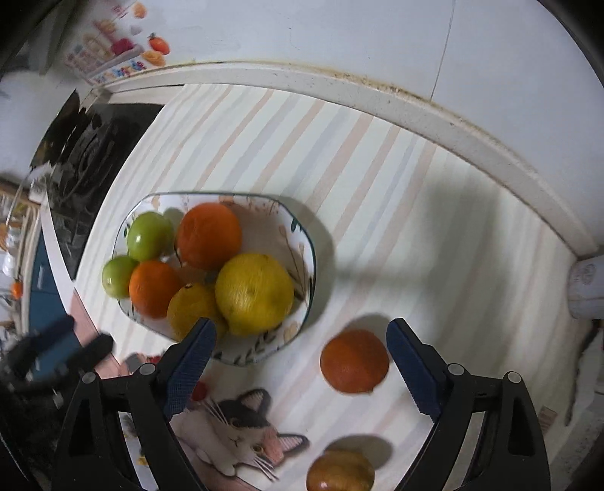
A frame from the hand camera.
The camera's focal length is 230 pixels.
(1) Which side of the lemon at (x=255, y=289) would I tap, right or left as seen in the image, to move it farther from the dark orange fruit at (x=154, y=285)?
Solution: left
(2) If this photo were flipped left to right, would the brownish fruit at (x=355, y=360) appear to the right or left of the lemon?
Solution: left
